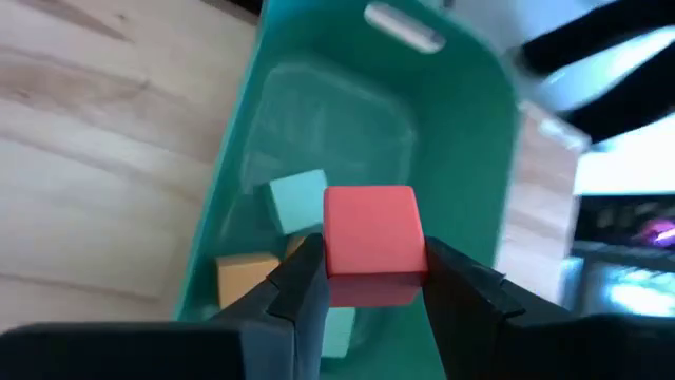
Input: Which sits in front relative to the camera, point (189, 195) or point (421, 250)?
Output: Point (421, 250).
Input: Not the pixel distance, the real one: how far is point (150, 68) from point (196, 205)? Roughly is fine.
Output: Around 3 inches.
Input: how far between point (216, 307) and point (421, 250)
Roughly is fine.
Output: Around 6 inches.
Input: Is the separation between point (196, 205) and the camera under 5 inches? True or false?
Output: False.
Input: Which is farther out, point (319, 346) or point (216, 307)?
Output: Point (216, 307).
